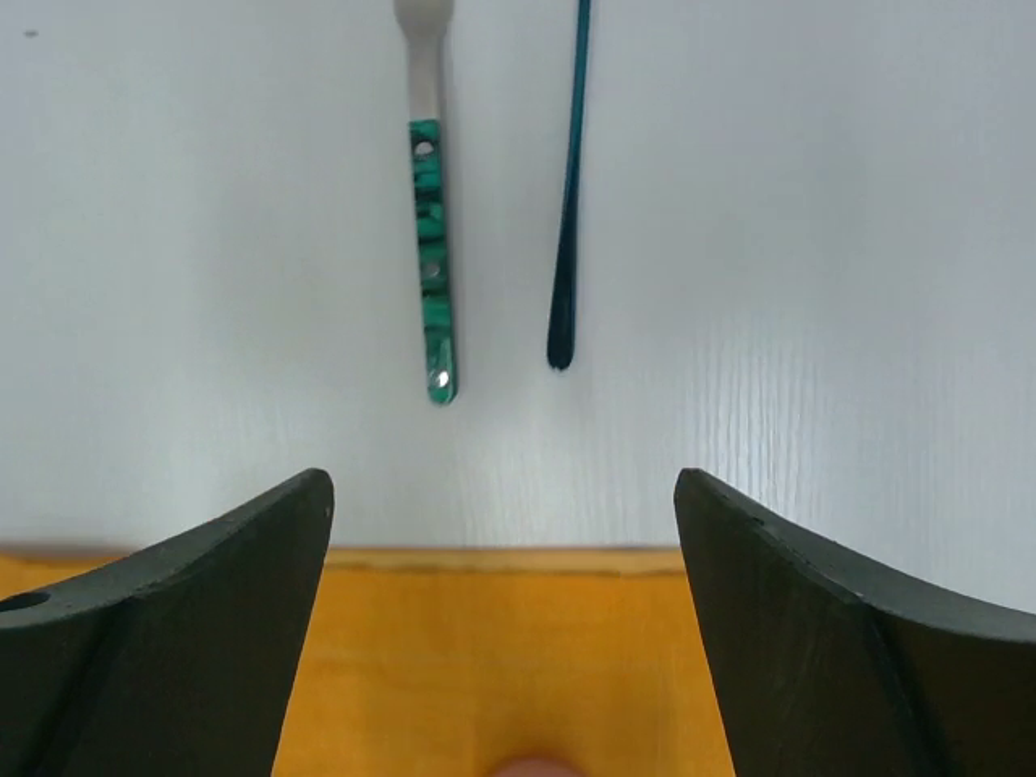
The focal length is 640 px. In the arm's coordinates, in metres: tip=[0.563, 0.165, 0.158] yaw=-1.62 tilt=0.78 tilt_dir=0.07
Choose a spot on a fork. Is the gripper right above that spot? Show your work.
Fork: pixel (437, 316)
Going straight down, the gripper lands at: (541, 409)
Error right in the picture ≈ -0.044 m
Error up in the picture ≈ 0.041 m
Picture right, in the arm's axes = (cos(yaw), sin(yaw)) = (cos(-1.62), sin(-1.62)) = (-0.049, -0.999)
Picture up, in the arm's axes = (-sin(yaw), cos(yaw)) = (0.999, -0.049)
Move = error right × picture right + error up × picture up = -0.044 × (-0.049, -0.999) + 0.041 × (0.999, -0.049) = (0.043, 0.042) m
Target = tip + move = (0.563, 0.165) + (0.043, 0.042) = (0.606, 0.207) m
Distance to move = √(0.043² + 0.042²) = 0.060 m
Lined up (within 0.02 m)? 0.060 ≥ 0.02, so no
